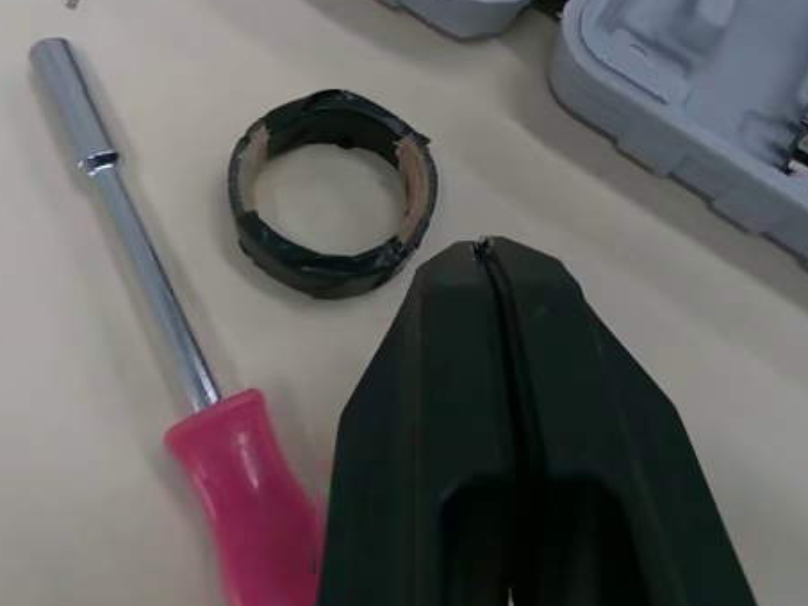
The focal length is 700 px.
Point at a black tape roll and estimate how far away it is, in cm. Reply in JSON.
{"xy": [341, 118], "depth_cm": 14.6}
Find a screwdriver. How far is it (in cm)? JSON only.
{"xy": [261, 515], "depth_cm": 11.3}
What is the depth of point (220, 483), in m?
0.115
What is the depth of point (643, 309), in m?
0.144
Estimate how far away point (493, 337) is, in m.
0.070
